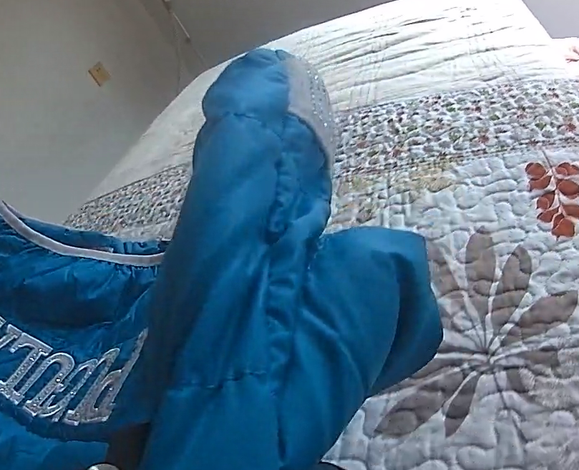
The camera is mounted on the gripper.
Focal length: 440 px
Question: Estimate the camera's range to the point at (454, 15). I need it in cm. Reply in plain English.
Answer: The point at (454, 15) has a depth from the camera of 77.4 cm.

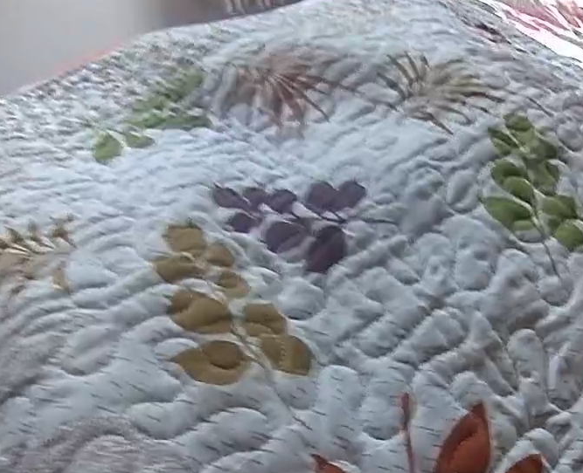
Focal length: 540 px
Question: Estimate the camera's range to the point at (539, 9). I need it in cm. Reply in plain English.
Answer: The point at (539, 9) has a depth from the camera of 150.2 cm.

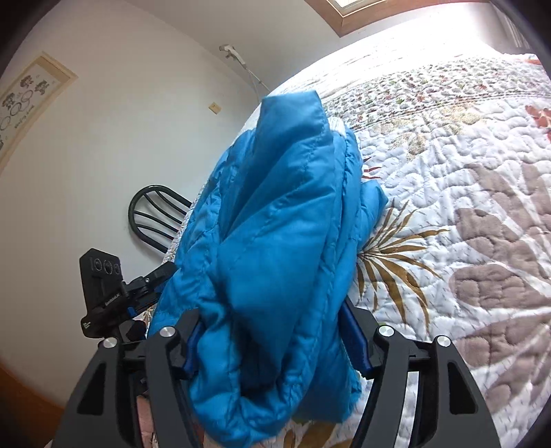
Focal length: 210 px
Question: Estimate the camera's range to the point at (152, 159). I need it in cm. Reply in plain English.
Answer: The point at (152, 159) has a depth from the camera of 114.6 cm.

